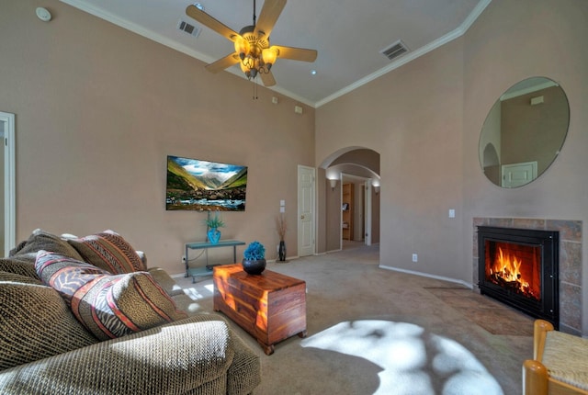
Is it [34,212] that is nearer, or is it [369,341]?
[369,341]

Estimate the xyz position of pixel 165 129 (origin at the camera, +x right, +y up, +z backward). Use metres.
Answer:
(-2.00, 1.05, -3.82)

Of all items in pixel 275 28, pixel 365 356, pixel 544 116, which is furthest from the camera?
pixel 275 28

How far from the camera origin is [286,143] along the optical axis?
5441mm

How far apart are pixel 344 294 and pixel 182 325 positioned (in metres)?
2.60

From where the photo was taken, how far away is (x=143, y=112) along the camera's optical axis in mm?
3625

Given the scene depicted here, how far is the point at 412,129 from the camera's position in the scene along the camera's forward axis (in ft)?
14.0

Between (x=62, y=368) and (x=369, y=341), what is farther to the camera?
(x=369, y=341)

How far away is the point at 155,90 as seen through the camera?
3.74 metres

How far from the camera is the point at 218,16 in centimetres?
332

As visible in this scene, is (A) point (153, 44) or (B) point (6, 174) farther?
(A) point (153, 44)

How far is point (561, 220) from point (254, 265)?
2.85 meters

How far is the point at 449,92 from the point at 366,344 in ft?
12.5

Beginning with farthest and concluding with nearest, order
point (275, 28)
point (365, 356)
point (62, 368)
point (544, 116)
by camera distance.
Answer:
1. point (275, 28)
2. point (544, 116)
3. point (365, 356)
4. point (62, 368)

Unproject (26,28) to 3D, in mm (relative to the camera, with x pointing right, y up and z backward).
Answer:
(-3089, 1945, -2830)

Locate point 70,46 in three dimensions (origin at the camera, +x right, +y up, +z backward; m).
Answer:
(-2.82, 1.90, -3.09)

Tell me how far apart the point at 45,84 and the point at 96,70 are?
59 centimetres

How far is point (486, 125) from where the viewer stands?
320 cm

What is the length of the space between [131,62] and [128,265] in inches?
125

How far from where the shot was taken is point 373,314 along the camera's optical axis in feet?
8.32

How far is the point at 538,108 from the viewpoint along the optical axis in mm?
2506

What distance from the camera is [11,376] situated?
0.59m

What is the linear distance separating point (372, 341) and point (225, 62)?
3.17 meters
